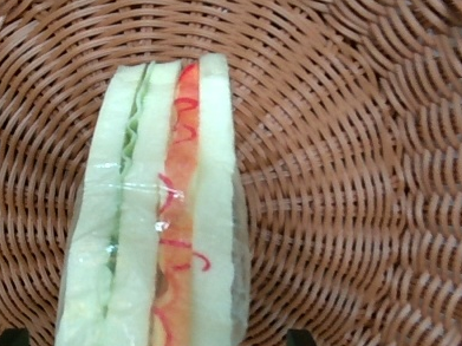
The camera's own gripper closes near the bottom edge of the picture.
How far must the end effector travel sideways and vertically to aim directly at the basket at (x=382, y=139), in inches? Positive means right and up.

+3.7, +2.7

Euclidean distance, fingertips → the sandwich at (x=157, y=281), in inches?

1.7

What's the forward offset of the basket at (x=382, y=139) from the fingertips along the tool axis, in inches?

1.9

